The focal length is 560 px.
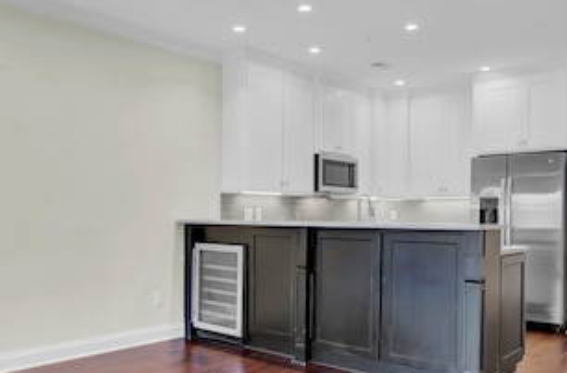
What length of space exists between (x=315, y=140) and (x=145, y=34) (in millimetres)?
2224

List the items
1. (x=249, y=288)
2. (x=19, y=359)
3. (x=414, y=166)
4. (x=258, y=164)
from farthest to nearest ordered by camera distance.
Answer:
(x=414, y=166)
(x=258, y=164)
(x=249, y=288)
(x=19, y=359)

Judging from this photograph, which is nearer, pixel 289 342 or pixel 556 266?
pixel 289 342

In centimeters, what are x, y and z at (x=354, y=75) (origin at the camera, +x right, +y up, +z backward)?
(79, 123, -645)

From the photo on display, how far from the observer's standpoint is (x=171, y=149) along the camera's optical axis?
16.5 ft

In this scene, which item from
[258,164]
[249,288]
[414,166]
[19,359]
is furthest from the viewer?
[414,166]

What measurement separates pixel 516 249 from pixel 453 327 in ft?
2.82

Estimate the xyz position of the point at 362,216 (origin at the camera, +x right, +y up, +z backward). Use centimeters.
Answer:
(101, -40, -730)

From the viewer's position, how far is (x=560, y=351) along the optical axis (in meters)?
4.72

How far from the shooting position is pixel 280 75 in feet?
19.0

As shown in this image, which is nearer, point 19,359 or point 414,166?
point 19,359

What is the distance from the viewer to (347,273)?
4020 millimetres

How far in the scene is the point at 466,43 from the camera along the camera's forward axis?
16.9 ft

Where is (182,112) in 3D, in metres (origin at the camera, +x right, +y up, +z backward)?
(-0.92, 0.66, -5.15)

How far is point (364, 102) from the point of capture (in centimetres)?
706

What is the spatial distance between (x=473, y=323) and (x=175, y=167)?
2885 millimetres

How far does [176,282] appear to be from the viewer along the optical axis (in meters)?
5.04

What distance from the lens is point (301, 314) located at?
167 inches

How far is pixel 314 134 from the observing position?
622cm

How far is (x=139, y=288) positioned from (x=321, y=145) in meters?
2.63

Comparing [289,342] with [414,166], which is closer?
[289,342]

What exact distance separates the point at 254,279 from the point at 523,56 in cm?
339

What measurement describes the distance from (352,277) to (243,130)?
2.02 m
